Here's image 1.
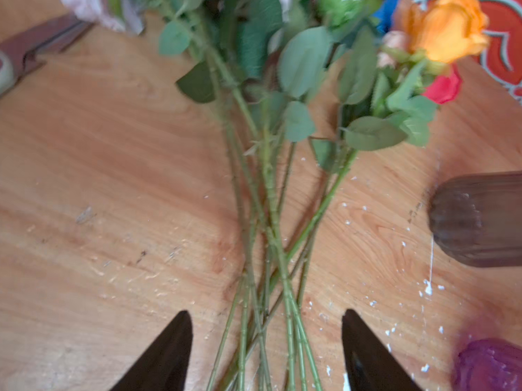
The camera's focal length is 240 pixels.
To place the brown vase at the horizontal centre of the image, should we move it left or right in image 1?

left

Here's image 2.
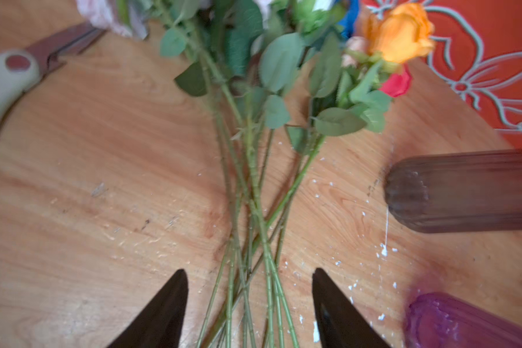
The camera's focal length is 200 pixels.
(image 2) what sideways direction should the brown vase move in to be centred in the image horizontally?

left

